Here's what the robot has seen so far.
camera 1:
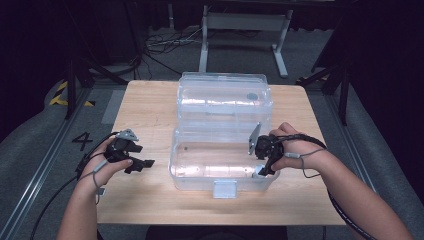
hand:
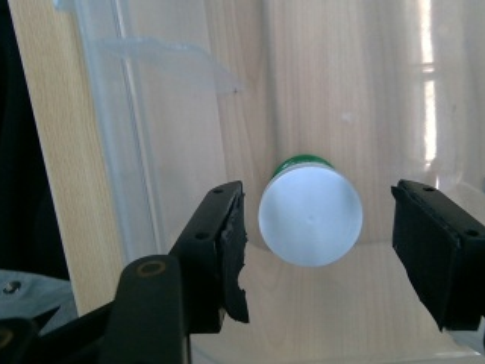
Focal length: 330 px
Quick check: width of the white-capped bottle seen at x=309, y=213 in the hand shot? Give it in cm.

4.0cm

